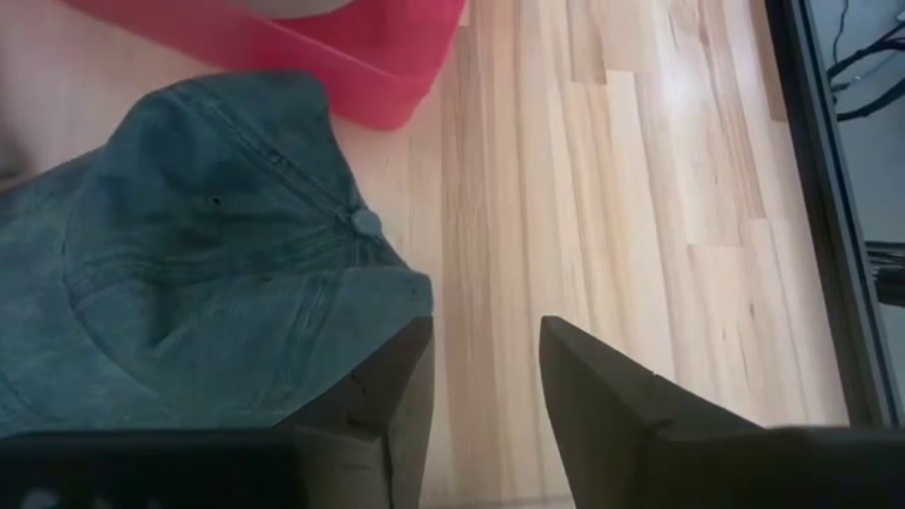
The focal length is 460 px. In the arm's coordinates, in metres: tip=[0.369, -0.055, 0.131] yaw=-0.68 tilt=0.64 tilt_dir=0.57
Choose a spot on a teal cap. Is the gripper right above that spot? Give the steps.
Teal cap: pixel (214, 255)
Where the gripper would land: (410, 354)
Error right in the picture ≈ -0.095 m
Error up in the picture ≈ 0.041 m
Picture right, in the arm's axes = (cos(yaw), sin(yaw)) = (cos(-0.68), sin(-0.68)) = (0.778, -0.629)
Picture up, in the arm's axes = (-sin(yaw), cos(yaw)) = (0.629, 0.778)
Move = error right × picture right + error up × picture up = -0.095 × (0.778, -0.629) + 0.041 × (0.629, 0.778) = (-0.048, 0.092) m
Target = tip + move = (0.369, -0.055) + (-0.048, 0.092) = (0.321, 0.037) m
Distance to move = √((-0.048)² + 0.092²) = 0.104 m
Lined up (within 0.02 m)? 0.104 ≥ 0.02, so no
